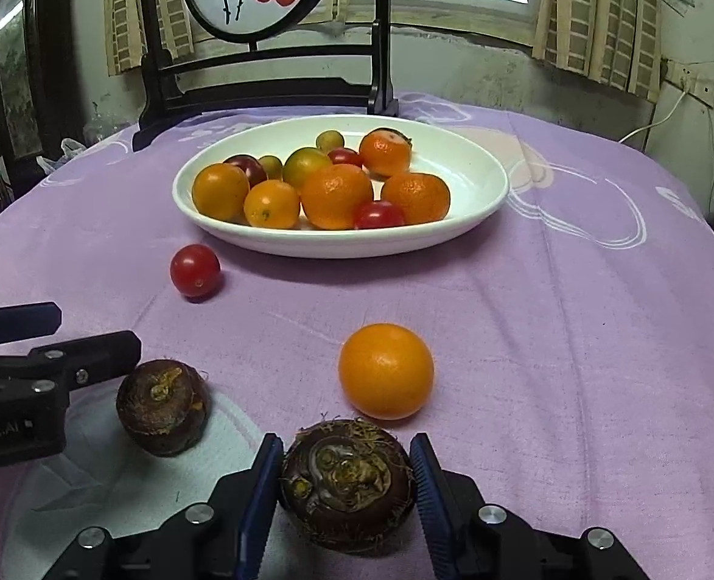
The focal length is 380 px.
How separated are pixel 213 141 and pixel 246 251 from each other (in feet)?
0.799

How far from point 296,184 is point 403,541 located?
0.752 ft

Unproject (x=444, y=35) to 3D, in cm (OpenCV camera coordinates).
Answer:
(23.5, -70.0, 82.7)

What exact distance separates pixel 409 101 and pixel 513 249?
361 millimetres

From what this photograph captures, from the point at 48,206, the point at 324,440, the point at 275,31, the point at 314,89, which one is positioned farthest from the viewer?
the point at 314,89

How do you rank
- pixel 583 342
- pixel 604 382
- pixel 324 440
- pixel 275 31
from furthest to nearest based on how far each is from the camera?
pixel 275 31, pixel 583 342, pixel 604 382, pixel 324 440

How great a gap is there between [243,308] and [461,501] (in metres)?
0.152

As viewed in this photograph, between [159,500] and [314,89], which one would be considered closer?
[159,500]

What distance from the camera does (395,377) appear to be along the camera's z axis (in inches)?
5.12

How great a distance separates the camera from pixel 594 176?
335 mm

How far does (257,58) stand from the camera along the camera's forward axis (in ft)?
1.361

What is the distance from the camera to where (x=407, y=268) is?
22.1cm

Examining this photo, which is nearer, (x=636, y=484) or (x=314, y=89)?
(x=636, y=484)

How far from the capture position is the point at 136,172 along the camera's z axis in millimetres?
362

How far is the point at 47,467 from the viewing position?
117 millimetres

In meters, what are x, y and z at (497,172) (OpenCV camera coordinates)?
(0.108, -0.095, 0.270)

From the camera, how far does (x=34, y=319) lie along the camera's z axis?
14.5 centimetres

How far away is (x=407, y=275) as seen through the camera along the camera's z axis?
8.55 inches

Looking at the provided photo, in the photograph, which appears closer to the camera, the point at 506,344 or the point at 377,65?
the point at 506,344

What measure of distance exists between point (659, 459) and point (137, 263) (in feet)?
1.085

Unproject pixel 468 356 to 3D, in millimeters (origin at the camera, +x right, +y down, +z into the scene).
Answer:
(53, 31, 172)

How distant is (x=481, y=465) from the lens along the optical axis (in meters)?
0.130

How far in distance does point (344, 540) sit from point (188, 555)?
0.157 feet
